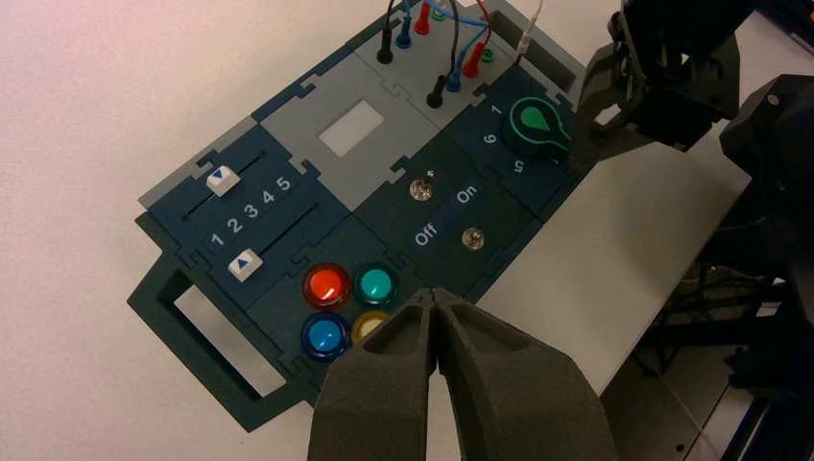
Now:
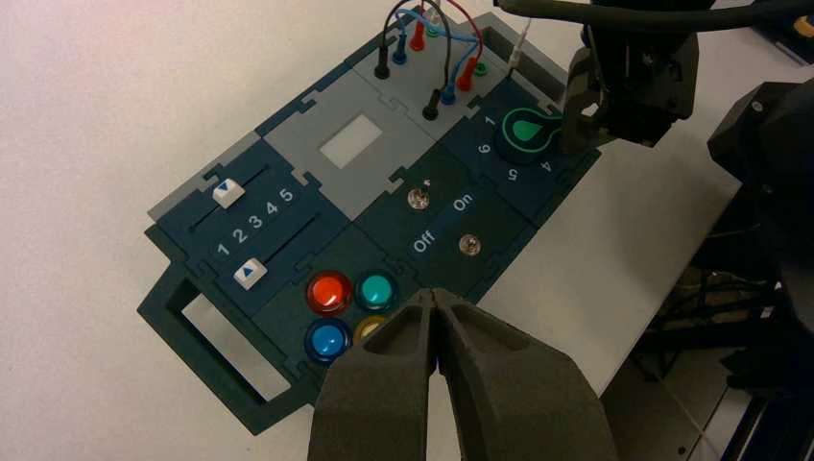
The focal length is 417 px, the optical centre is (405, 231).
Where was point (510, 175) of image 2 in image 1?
[516, 167]
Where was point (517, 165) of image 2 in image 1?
[524, 157]
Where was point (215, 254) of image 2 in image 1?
[208, 245]
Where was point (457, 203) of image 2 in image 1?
[461, 195]
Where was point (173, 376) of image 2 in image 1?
[165, 367]
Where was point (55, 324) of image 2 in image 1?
[43, 312]
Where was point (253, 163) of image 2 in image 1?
[249, 150]
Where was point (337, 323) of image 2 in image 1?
[334, 317]
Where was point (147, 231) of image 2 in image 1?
[138, 219]
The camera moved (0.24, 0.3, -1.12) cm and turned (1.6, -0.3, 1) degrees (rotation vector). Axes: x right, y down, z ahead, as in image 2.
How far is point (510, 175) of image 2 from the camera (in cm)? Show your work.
In image 1: (516, 167)
Lens distortion: small
With the camera's turn undone = (516, 167) rotated by (-1.6, 0.3, -1) degrees = (517, 177)
Shift in x = 517 - 510 = 7 px, too small to triangulate
Depth ≈ 33.9 cm
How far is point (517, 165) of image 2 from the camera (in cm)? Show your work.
In image 1: (524, 157)
Lens distortion: small
With the camera's turn undone = (524, 157) rotated by (-1.6, 0.3, -1) degrees = (525, 167)
Shift in x = 525 - 517 = 8 px, too small to triangulate
Depth ≈ 34.3 cm
